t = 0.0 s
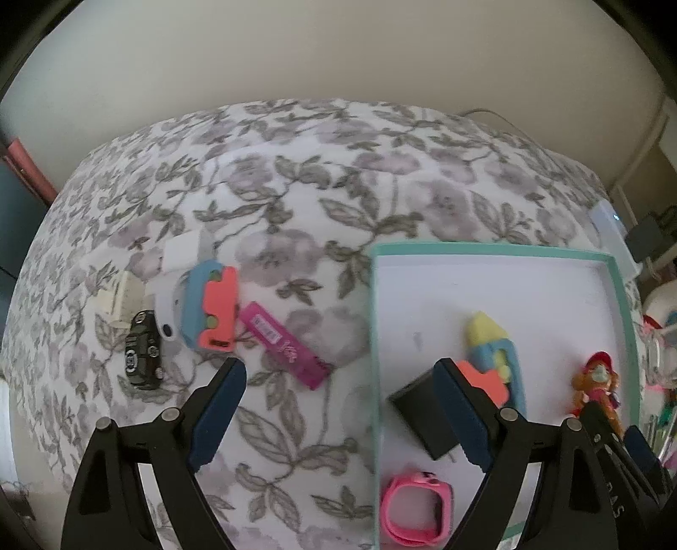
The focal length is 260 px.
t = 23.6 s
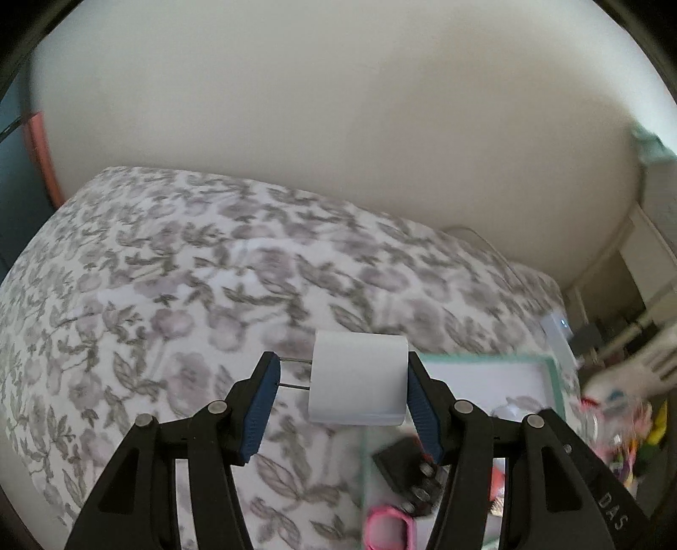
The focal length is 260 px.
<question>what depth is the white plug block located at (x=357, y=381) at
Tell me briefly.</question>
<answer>Depth: 102 mm.</answer>
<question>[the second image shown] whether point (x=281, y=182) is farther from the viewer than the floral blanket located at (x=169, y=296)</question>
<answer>yes</answer>
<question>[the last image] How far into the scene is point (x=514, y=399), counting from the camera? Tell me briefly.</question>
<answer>About 267 mm from the camera.</answer>
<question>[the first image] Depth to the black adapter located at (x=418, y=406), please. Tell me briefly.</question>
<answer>The black adapter located at (x=418, y=406) sits about 137 mm away.</answer>
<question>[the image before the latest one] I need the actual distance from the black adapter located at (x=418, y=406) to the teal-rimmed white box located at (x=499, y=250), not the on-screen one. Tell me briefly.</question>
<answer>Close to 139 mm.</answer>
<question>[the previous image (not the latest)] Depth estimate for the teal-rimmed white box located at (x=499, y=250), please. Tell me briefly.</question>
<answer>Around 181 mm.</answer>
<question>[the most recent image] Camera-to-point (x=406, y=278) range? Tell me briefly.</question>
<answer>Estimated at 365 mm.</answer>
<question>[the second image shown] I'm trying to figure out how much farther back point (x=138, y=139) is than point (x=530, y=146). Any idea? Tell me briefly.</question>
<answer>Around 155 mm deeper.</answer>
